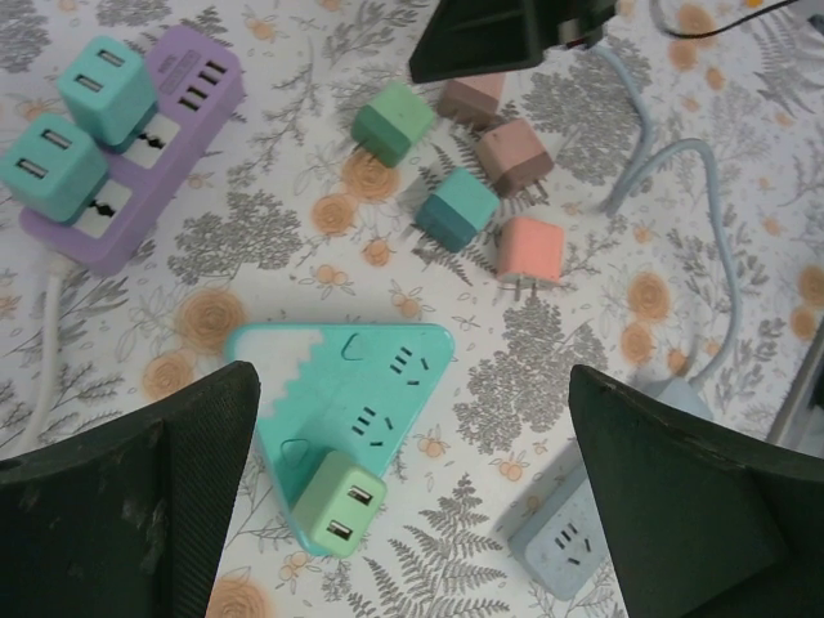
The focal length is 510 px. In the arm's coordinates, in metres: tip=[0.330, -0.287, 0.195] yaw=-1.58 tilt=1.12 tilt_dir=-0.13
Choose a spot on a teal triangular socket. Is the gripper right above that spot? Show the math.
Teal triangular socket: at (348, 386)
Where the gripper would land: (350, 400)
Gap right in the image ≈ -0.001 m
Gap up in the image ≈ 0.007 m
Image right, in the arm's axes = (cos(yaw), sin(yaw)) = (cos(-1.58), sin(-1.58)) = (-0.009, -1.000)
Image up, in the arm's axes = (-sin(yaw), cos(yaw)) = (1.000, -0.009)
Move = gap right × image right + gap up × image up = -0.001 × (-0.009, -1.000) + 0.007 × (1.000, -0.009) = (0.007, 0.001) m
Goal = tip + move = (0.330, -0.287) + (0.007, 0.001) = (0.337, -0.286) m
Distance to move = √(0.007² + 0.001²) = 0.007 m
Lined up (within 0.02 m)? 0.007 < 0.02, so yes
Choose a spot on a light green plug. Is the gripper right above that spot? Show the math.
Light green plug: at (337, 505)
Where the gripper would land: (350, 400)
Gap right in the image ≈ -0.009 m
Gap up in the image ≈ -0.051 m
Image right, in the arm's axes = (cos(yaw), sin(yaw)) = (cos(-1.58), sin(-1.58)) = (-0.009, -1.000)
Image up, in the arm's axes = (-sin(yaw), cos(yaw)) = (1.000, -0.009)
Move = gap right × image right + gap up × image up = -0.009 × (-0.009, -1.000) + (-0.051) × (1.000, -0.009) = (-0.051, 0.009) m
Goal = tip + move = (0.330, -0.287) + (-0.051, 0.009) = (0.279, -0.278) m
Distance to move = √((-0.051)² + 0.009²) = 0.052 m
Lined up (within 0.02 m)? 0.052 ≥ 0.02, so no
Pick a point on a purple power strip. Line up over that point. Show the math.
Purple power strip: at (142, 192)
Where the gripper would land: (350, 400)
Gap right in the image ≈ -0.124 m
Gap up in the image ≈ 0.114 m
Image right, in the arm's axes = (cos(yaw), sin(yaw)) = (cos(-1.58), sin(-1.58)) = (-0.009, -1.000)
Image up, in the arm's axes = (-sin(yaw), cos(yaw)) = (1.000, -0.009)
Move = gap right × image right + gap up × image up = -0.124 × (-0.009, -1.000) + 0.114 × (1.000, -0.009) = (0.115, 0.123) m
Goal = tip + move = (0.330, -0.287) + (0.115, 0.123) = (0.445, -0.164) m
Distance to move = √(0.115² + 0.123²) = 0.168 m
Lined up before moving (within 0.02 m)? 0.168 ≥ 0.02, so no
